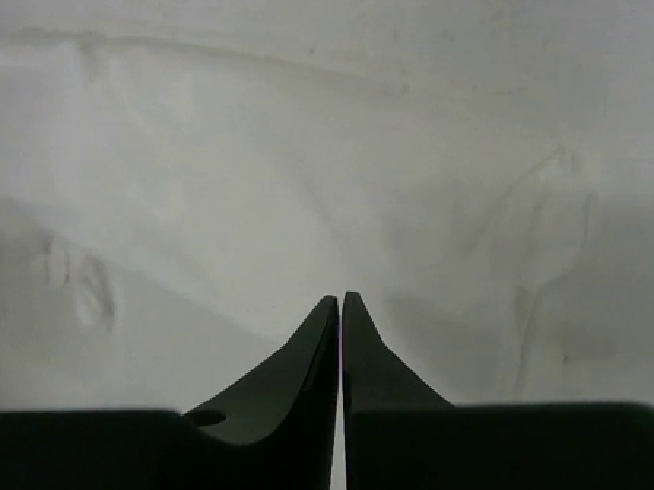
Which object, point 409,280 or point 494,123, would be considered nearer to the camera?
point 494,123

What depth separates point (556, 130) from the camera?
0.544 ft

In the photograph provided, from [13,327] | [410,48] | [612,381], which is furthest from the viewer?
[13,327]

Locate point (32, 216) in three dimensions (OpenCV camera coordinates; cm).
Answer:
(-17.9, -1.8, 35.9)

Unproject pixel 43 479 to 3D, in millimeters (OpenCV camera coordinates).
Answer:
(-16, 13, 33)

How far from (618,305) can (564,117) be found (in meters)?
0.057

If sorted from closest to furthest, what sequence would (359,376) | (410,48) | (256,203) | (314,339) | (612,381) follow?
(359,376) < (314,339) < (612,381) < (410,48) < (256,203)

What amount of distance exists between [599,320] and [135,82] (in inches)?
9.15

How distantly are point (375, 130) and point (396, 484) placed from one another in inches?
7.13

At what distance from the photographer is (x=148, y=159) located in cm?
28.3

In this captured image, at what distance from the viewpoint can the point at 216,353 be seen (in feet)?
0.890

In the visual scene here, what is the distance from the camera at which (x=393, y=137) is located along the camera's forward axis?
200mm

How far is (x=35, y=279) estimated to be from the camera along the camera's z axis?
366mm

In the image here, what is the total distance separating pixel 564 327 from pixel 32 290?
0.325m

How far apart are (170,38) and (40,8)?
11.5 centimetres

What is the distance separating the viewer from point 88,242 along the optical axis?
0.325 metres

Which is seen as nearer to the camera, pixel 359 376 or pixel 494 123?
pixel 359 376

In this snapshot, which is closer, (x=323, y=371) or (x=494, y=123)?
(x=323, y=371)

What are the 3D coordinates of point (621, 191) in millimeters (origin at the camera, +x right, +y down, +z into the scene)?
(84, -15, 157)

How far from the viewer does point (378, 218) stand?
0.207m

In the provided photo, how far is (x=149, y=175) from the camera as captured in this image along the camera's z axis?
0.932ft

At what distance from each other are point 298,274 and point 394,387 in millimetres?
149

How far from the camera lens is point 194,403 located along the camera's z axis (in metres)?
0.286
